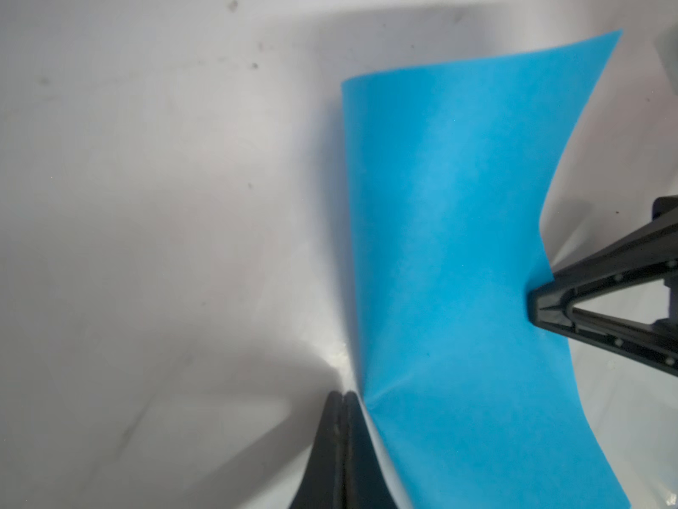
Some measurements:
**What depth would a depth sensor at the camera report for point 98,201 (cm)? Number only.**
6.6

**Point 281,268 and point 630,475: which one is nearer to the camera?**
point 281,268

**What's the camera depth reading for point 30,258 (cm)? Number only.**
6.3

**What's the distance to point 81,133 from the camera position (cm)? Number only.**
6.3

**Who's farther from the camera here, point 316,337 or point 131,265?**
point 316,337

